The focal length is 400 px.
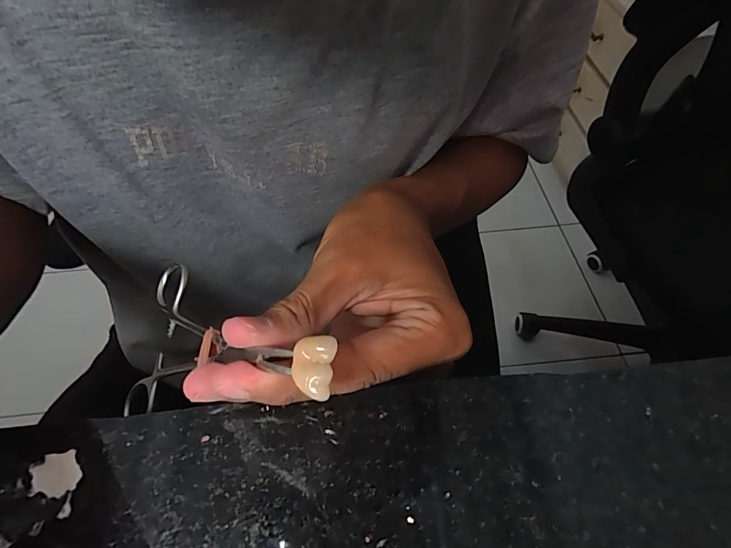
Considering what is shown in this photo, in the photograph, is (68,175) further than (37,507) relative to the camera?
Yes

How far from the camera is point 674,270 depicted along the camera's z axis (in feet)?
1.838

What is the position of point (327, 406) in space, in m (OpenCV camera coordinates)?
(-0.013, 0.044, 0.134)

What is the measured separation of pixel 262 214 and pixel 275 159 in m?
0.051

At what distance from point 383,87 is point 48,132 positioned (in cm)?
16.7

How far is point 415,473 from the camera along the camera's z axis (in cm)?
12.2

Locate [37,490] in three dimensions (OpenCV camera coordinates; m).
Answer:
(-0.101, 0.067, 0.123)

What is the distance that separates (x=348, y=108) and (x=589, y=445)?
176mm

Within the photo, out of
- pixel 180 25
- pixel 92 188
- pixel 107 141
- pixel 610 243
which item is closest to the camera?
pixel 180 25

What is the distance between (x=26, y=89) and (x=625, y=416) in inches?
10.66

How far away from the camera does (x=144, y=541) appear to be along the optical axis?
0.115 m

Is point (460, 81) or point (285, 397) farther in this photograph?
point (460, 81)

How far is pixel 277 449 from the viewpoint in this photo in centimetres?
12.7

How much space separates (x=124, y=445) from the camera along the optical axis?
130mm

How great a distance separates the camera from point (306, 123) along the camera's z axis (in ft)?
0.659

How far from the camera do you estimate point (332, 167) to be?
232 mm

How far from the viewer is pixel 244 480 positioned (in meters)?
0.123

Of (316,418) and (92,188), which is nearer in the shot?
(316,418)

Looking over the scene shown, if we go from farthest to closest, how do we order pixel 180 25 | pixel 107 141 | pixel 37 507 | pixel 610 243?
pixel 610 243
pixel 107 141
pixel 180 25
pixel 37 507

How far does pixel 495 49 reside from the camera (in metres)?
0.230

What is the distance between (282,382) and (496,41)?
219mm

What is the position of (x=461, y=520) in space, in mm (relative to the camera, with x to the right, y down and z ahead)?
(27, 70, 114)

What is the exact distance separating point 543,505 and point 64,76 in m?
0.247
